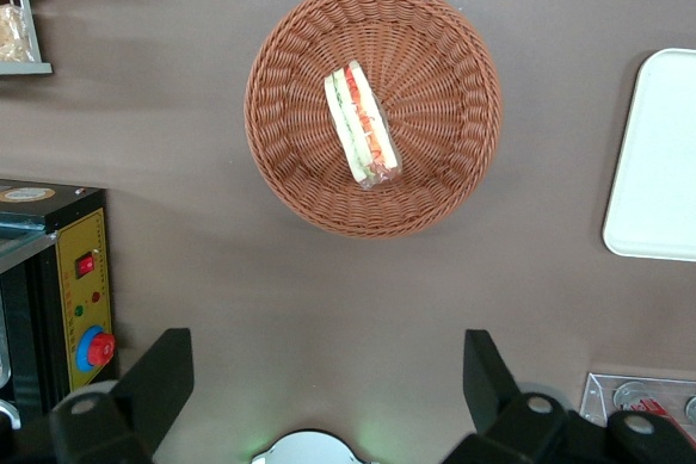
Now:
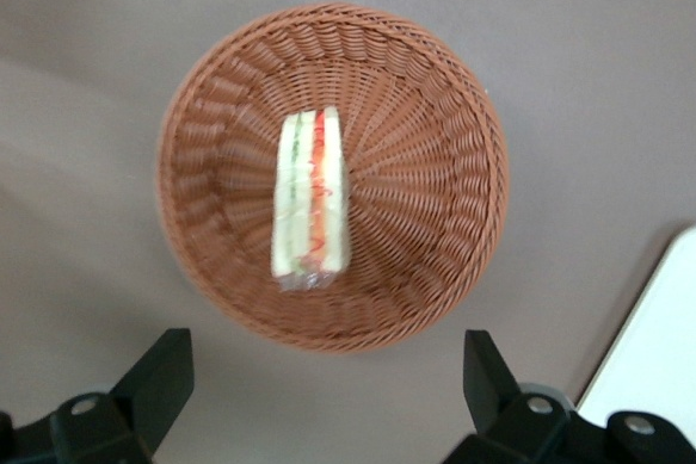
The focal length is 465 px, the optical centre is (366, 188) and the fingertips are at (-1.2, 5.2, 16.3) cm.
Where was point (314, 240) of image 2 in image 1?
[374, 152]
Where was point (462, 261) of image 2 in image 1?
[481, 138]
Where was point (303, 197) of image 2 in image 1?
[357, 127]
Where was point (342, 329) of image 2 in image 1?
[413, 214]
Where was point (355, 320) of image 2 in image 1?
[420, 205]
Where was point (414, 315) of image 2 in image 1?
[460, 187]
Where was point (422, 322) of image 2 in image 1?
[466, 190]
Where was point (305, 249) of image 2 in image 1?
[370, 159]
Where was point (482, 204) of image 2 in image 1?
[482, 92]
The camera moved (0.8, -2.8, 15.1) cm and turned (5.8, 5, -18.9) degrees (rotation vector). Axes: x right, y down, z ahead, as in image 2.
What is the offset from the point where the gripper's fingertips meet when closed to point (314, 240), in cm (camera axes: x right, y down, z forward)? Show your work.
In image 1: (374, 152)
Lens distortion: small
With the camera's turn undone = (374, 152) rotated by (-5.8, -5, 18.9) degrees = (338, 196)
Parallax in y = 196 - 240 = -44 px
Pixels from centre = 196 - 188 = 8 px
Depth = (focal length * move down - pixels from centre * move ahead) / parallax = (465 * (-2.8) - 8 * 15.1) / (-44) = (-1302 - 120.8) / (-44) = -1422.8 / (-44) = 32.3 cm
Right of the camera = (x - centre x) * depth / focal length = (314 - 366) * 32.3 / 465 = -3.6 cm
Down from the camera = (y - centre y) * depth / focal length = (240 - 188) * 32.3 / 465 = 3.6 cm
From the fingertips = (right, down, depth) - fingertips = (-3.6, 3.6, 32.3) - (-1.2, 5.2, 16.3) = (-2.4, -1.6, 16.0) cm
Between the fingers? no
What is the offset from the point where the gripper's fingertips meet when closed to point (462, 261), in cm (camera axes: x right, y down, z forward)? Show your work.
In image 1: (481, 138)
Lens distortion: small
With the camera's turn undone = (481, 138) rotated by (-5.8, -5, 18.9) degrees = (441, 217)
Parallax in y = 217 - 261 = -44 px
Pixels from centre = 217 - 188 = 29 px
Depth = (focal length * move down - pixels from centre * move ahead) / parallax = (465 * (-2.8) - 29 * 15.1) / (-44) = (-1302 - 437.9) / (-44) = -1739.9 / (-44) = 39.5 cm
Right of the camera = (x - centre x) * depth / focal length = (462 - 366) * 39.5 / 465 = 8.2 cm
Down from the camera = (y - centre y) * depth / focal length = (261 - 188) * 39.5 / 465 = 6.2 cm
From the fingertips = (right, down, depth) - fingertips = (8.2, 6.2, 39.5) - (-1.2, 5.2, 16.3) = (9.4, 1.0, 23.2) cm
Between the fingers? no
